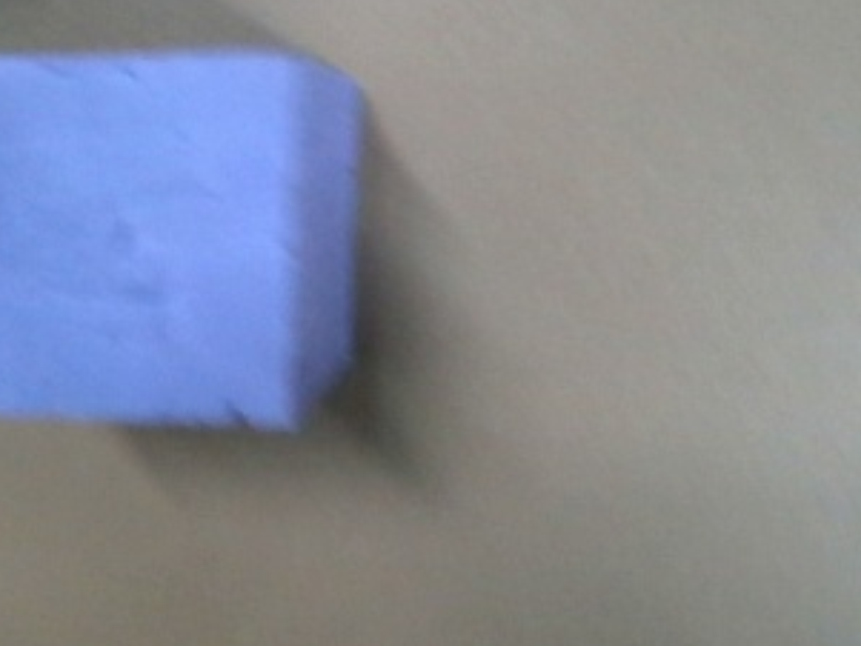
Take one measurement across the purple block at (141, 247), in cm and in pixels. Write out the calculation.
Physical size ~ 5.9 cm
Edge pixels: (141, 52), (141, 424)
Apparent size = 424 - 52 = 372 px
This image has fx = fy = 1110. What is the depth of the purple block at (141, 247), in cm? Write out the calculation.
Depth = focal length * physical size / apparent size = 1110 * 5.9 / 372 = 17.6 cm
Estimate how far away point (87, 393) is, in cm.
17.9
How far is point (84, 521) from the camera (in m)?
0.248
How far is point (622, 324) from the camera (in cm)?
22.9
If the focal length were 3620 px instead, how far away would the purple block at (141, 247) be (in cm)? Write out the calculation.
Depth = focal length * physical size / apparent size = 3620 * 5.9 / 372 = 57.4 cm
